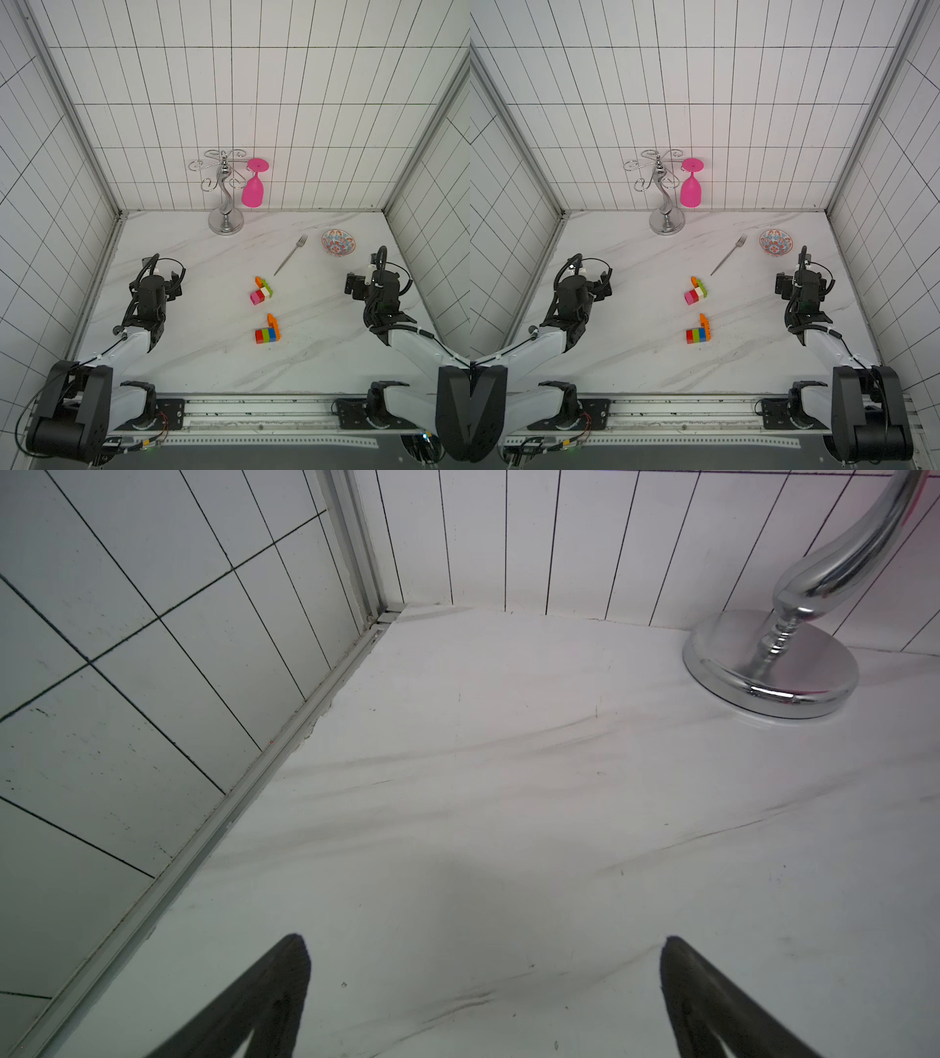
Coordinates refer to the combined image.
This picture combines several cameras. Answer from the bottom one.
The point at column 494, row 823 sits 23.9 cm from the camera.
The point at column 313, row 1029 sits 17.0 cm from the camera.
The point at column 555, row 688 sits 32.9 cm from the camera.
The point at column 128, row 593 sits 23.3 cm from the camera.
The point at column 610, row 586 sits 40.2 cm from the camera.
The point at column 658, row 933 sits 19.3 cm from the camera.
